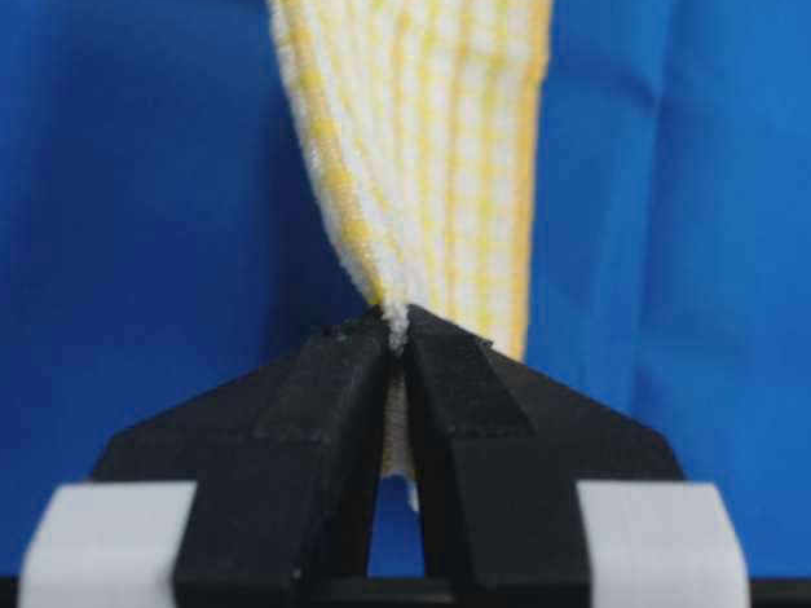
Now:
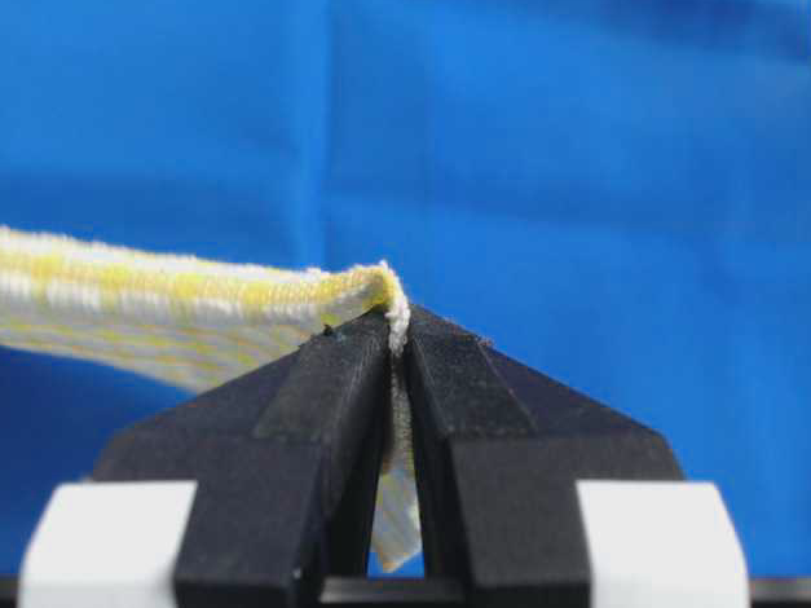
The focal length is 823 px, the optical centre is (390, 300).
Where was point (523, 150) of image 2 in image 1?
out of view
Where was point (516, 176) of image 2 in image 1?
out of view
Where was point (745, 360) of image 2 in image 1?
out of view
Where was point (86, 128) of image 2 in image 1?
out of view
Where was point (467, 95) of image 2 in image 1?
out of view
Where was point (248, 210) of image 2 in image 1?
out of view
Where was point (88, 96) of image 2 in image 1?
out of view
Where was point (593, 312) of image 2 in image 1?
out of view
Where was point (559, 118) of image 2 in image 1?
out of view
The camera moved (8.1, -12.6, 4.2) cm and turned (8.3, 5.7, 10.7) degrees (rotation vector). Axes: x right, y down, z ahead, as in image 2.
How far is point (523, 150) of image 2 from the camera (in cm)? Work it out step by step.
Same point in image 1: out of view, so can't triangulate
Depth by eye ≈ 37.0 cm
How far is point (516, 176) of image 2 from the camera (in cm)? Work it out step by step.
Same point in image 1: out of view, so can't triangulate
Depth by eye ≈ 36.4 cm
